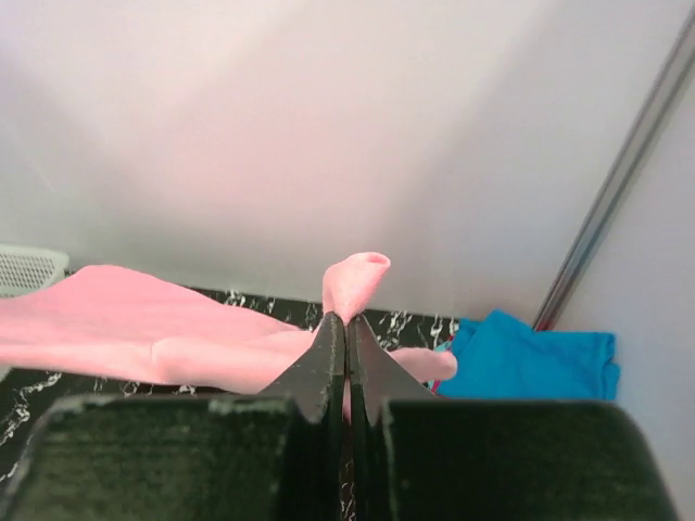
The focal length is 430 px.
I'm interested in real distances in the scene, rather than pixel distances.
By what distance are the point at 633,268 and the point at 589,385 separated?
18.3cm

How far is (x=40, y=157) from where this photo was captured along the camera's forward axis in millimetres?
744

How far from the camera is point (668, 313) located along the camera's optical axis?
50.5 cm

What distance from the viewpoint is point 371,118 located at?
2.038 feet

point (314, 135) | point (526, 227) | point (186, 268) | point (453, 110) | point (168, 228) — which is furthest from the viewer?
point (186, 268)

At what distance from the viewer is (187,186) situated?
748 mm

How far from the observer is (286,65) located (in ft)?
1.91

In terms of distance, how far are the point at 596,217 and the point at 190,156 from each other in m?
0.67

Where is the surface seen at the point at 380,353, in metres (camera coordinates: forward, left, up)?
(0.103, -0.007, -0.021)

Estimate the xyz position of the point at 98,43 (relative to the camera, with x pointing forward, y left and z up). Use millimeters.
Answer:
(593, 358, 312)

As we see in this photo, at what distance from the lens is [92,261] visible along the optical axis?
0.92 m

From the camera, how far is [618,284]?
0.62 metres

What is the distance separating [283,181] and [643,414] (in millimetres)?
611

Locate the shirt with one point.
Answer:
[353, 280]

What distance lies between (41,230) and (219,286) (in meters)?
0.38

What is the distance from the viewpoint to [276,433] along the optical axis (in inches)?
1.37

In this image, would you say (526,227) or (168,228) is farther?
(168,228)

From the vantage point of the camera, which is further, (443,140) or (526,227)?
(526,227)
